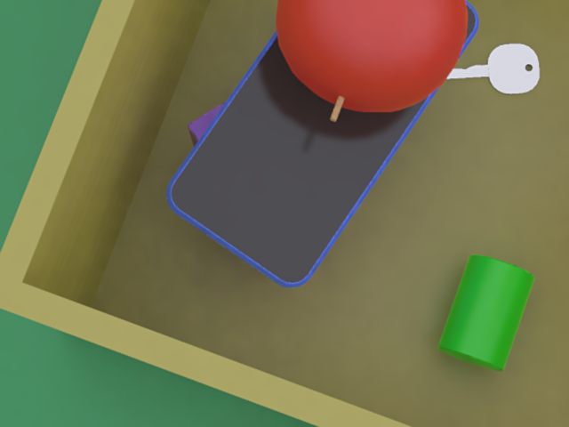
Question: Could you estimate how much farther the key near (506, 69) is from the camera than the phone near (286, 168)? I need it in cm.
Answer: 8.6 cm

Question: What's the 3D distance the key near (506, 69) to the cylinder near (486, 312)? I need it in cm.
Answer: 12.9 cm

Question: Quick check: how far is the surface at (542, 245) from the phone near (286, 168)? I need it in cm.
Answer: 15.2 cm

